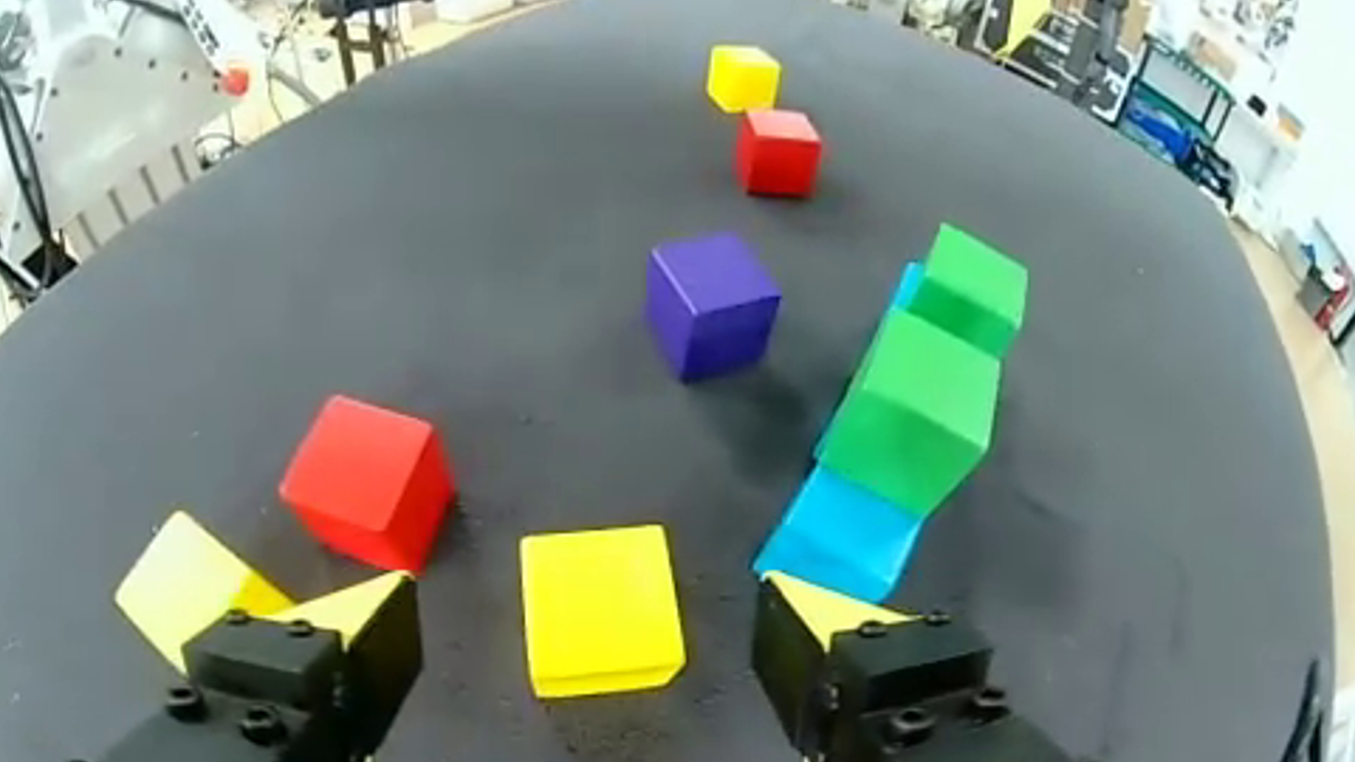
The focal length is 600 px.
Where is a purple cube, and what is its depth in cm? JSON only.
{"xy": [712, 297], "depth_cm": 16.6}
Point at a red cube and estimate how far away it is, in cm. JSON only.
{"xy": [780, 148], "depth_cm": 23.7}
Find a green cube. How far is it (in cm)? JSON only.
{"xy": [907, 433], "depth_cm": 11.0}
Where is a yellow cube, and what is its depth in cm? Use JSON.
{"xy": [599, 599], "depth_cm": 11.0}
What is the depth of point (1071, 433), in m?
0.175
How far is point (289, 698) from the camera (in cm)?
6.0
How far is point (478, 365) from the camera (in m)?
0.185
